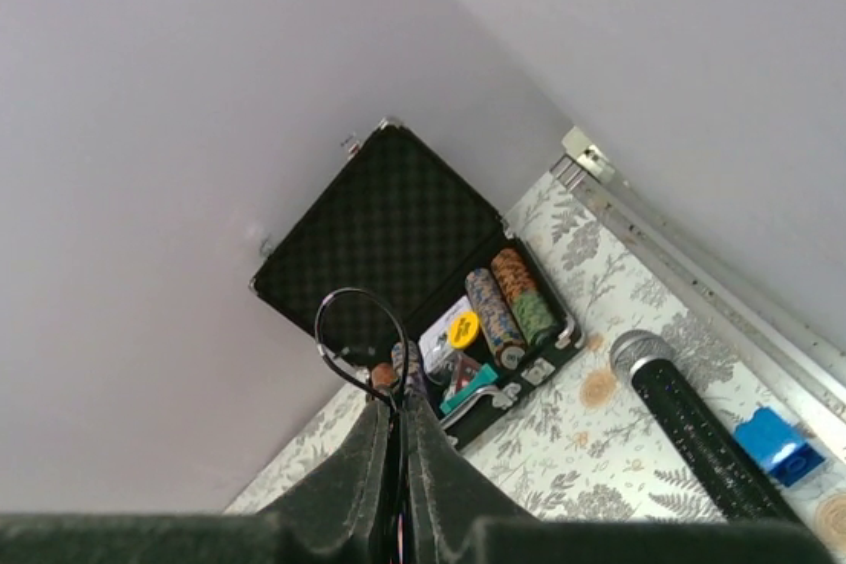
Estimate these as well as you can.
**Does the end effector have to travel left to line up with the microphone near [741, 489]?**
no

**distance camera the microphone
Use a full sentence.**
The depth of the microphone is 40.2 cm.

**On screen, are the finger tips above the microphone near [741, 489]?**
Yes.

